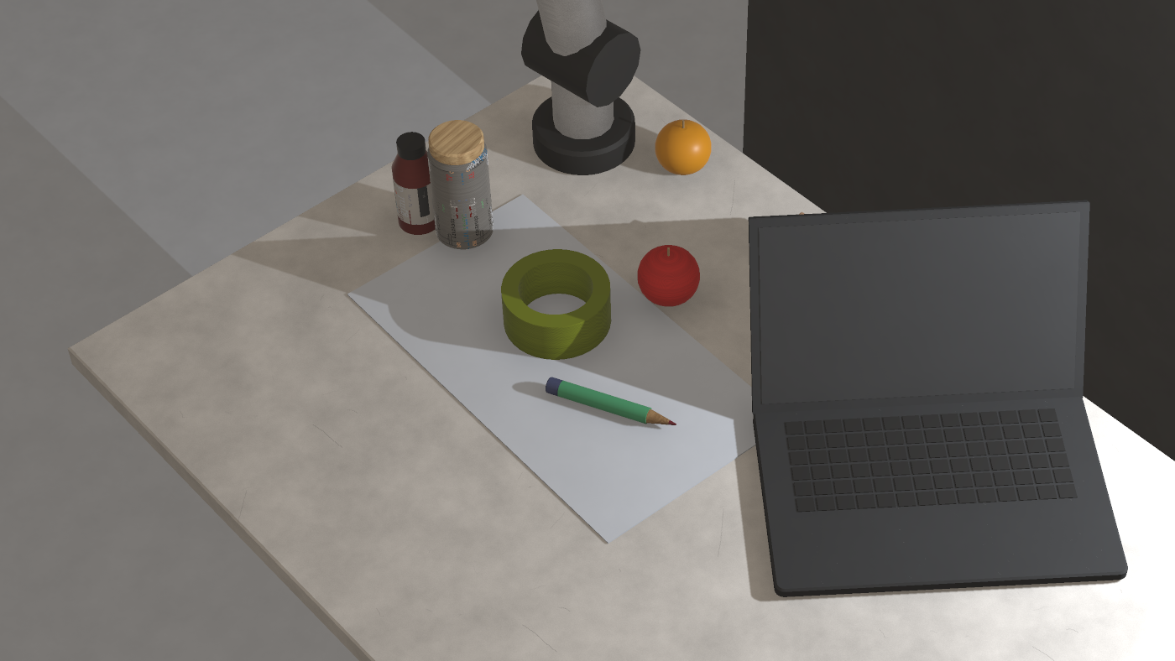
Operator: Distance of the laptop at pixel <926, 400> from the lens?
Robot: approximately 2.11 meters
Operator: Distance of the marker at pixel <604, 402> from the lens?
Robot: approximately 2.12 meters
Operator: Distance of the surface at <881, 395> from the lens?
Robot: approximately 2.11 meters
Operator: Distance of the surface at <935, 378> from the lens?
Robot: approximately 2.10 meters
Operator: Distance of the bottle at pixel <413, 184> from the lens?
Robot: approximately 2.26 meters
Operator: Distance of the surface at <765, 471> from the lens?
Robot: approximately 2.06 meters
Operator: Determine the distance from the surface at <881, 395> to the bottle at pixel <413, 184>.
Robot: approximately 0.54 meters
